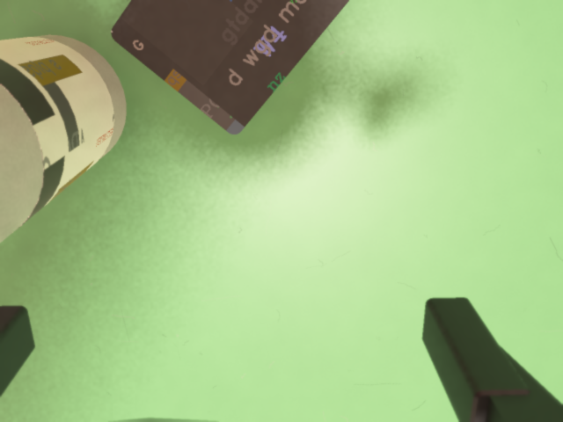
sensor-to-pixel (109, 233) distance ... 20.2 centimetres.
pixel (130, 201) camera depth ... 19.8 centimetres.
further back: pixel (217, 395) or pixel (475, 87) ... Pixel (217, 395).
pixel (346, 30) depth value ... 17.6 centimetres.
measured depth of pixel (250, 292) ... 21.1 centimetres.
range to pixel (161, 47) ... 17.7 centimetres.
